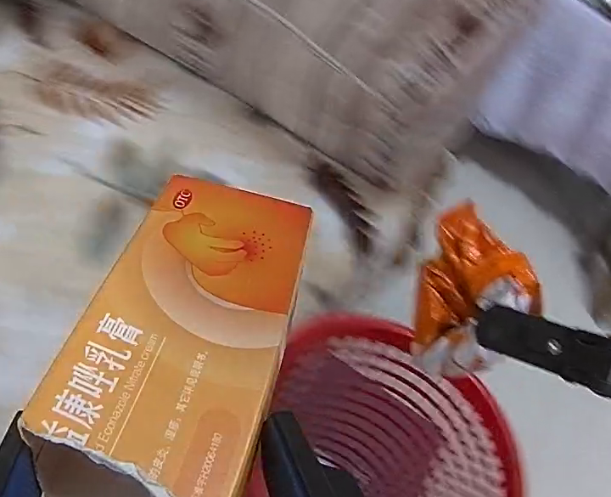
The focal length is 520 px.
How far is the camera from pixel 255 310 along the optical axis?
126mm

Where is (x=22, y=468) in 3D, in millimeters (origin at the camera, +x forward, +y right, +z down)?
(83, -52, 42)

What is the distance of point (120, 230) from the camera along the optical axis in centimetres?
34.9

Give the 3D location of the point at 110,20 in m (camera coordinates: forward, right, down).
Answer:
(0.620, -0.242, -0.312)

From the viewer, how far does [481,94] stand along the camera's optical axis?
462mm

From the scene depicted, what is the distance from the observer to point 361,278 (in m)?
0.479

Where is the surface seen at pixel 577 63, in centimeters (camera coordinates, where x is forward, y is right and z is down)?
(156.5, 98.6, -63.2)

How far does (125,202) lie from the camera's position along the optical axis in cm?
37.5

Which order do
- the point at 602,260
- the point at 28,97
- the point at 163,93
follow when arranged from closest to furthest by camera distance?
the point at 28,97, the point at 163,93, the point at 602,260

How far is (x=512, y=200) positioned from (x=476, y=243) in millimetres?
1766

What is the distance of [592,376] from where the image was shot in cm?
17.1

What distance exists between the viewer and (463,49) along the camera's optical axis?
0.428m

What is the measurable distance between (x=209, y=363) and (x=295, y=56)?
1.412 feet

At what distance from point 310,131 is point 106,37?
1.070ft

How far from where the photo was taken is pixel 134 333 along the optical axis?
110mm

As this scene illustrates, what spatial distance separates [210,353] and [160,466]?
0.029 metres

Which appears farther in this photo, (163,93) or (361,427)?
(163,93)

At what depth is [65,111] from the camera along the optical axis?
1.481 ft

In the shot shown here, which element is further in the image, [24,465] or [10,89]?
[10,89]

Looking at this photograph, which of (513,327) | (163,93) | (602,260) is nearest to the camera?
(513,327)

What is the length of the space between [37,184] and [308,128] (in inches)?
11.04

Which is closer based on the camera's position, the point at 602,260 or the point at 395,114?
the point at 395,114

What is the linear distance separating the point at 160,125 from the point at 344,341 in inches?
10.96
